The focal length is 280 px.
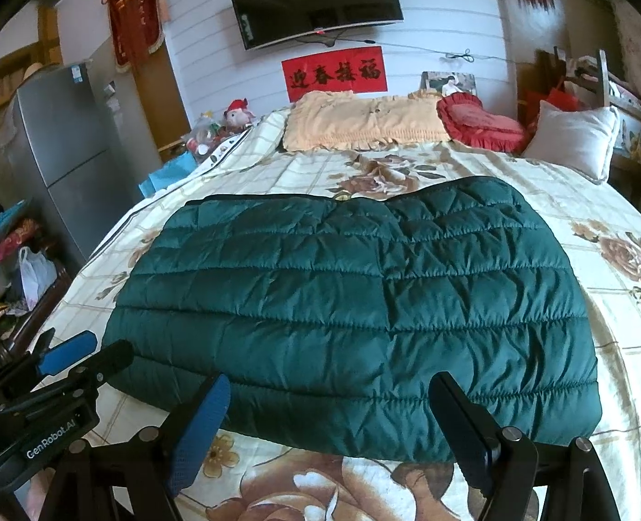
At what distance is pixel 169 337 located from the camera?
19.3cm

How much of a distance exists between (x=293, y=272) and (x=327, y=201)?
0.402 feet

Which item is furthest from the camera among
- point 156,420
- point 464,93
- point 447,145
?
point 464,93

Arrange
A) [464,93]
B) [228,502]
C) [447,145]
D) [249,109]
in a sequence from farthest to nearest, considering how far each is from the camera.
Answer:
[249,109] > [464,93] > [447,145] > [228,502]

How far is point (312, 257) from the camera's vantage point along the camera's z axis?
0.204 meters

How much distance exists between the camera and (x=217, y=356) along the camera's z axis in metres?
0.168

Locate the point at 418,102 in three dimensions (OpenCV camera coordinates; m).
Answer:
(0.411, -0.694, 1.024)

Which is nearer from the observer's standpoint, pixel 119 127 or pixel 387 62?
pixel 387 62

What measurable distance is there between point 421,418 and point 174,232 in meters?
0.324

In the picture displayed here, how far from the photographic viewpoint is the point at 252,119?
130.0cm

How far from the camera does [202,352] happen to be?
0.174 meters

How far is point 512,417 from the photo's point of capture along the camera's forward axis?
0.115 metres

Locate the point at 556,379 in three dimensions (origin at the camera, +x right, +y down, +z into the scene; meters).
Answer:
(0.142, 0.065, 0.112)

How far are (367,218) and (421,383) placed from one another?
0.153 m

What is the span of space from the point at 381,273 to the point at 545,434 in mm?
159

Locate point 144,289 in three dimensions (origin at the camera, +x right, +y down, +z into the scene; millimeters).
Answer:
(-177, 24, 241)

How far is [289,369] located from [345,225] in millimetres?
131

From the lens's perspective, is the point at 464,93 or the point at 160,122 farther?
the point at 160,122

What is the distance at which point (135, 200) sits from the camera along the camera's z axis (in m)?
1.632

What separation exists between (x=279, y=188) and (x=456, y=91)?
1.045m

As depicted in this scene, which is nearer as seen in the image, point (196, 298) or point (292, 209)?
point (196, 298)

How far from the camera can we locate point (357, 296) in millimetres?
179

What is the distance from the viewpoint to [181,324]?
0.633 ft
